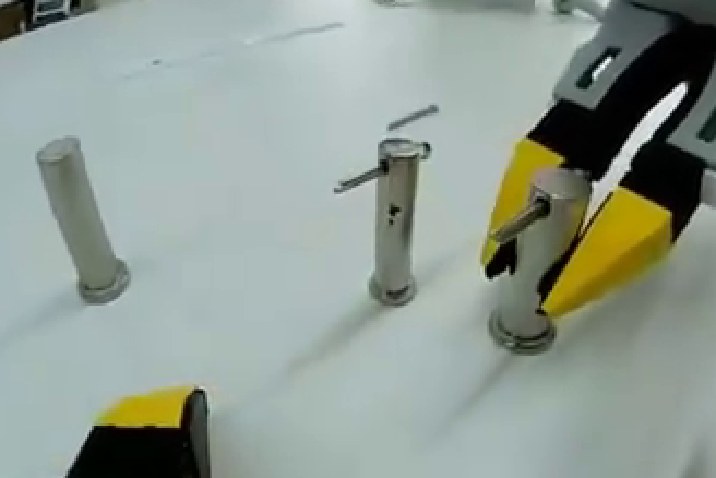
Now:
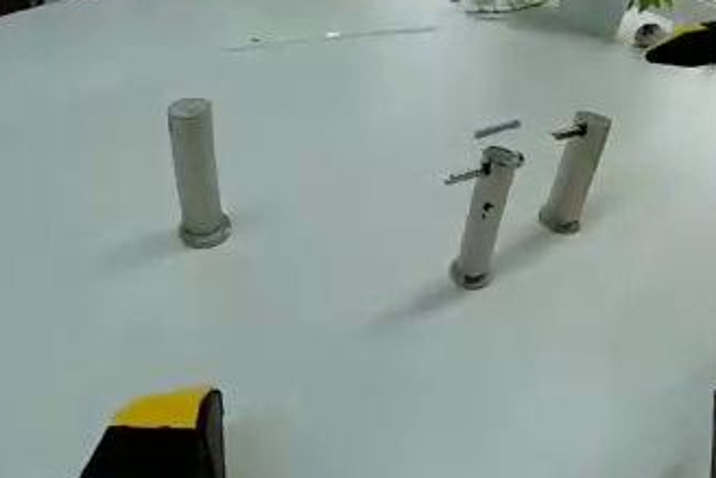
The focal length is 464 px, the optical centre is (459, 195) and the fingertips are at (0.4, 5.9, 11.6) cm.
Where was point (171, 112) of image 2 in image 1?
[40, 157]
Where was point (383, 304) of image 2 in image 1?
[295, 340]
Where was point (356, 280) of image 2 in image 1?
[265, 316]
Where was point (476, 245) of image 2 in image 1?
[390, 255]
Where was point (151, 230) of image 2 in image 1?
[49, 291]
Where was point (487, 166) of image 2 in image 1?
[385, 163]
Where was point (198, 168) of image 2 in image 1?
[79, 214]
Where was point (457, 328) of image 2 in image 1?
[382, 357]
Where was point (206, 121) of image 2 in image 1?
[77, 161]
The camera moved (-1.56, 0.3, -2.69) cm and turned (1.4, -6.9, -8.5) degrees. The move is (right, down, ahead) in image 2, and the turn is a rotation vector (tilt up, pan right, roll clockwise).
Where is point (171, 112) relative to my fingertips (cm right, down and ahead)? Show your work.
Match in image 1: (40, 157)
Lens distortion: too large to triangulate
Estimated depth ≈ 15.8 cm
Right of the camera ≈ -11.6 cm
Down from the camera ≈ -3.3 cm
From the fingertips = (right, down, depth) − fingertips = (-11.6, -3.3, 15.8) − (0.4, 5.9, 11.6) = (-12.0, -9.2, 4.2) cm
If I closed now, would that point be between the fingertips? no
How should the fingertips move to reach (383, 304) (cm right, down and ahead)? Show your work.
Match in image 1: (295, 340)
Lens distortion: too large to triangulate
Estimated depth ≈ 18.5 cm
Right of the camera ≈ -3.2 cm
Down from the camera ≈ 4.5 cm
From the fingertips = (right, down, depth) − fingertips = (-3.2, 4.5, 18.5) − (0.4, 5.9, 11.6) = (-3.6, -1.4, 6.9) cm
If I closed now, would that point be between the fingertips? no
